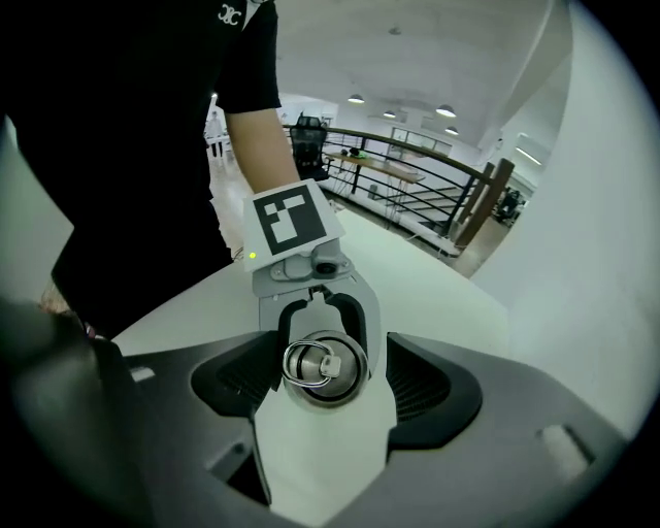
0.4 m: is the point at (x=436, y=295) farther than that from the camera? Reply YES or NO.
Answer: NO
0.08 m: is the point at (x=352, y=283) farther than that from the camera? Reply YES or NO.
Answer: YES
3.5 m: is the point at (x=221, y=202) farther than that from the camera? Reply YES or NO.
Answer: NO
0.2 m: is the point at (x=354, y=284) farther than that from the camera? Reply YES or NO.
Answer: NO
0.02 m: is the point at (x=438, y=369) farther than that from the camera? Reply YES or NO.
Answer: YES
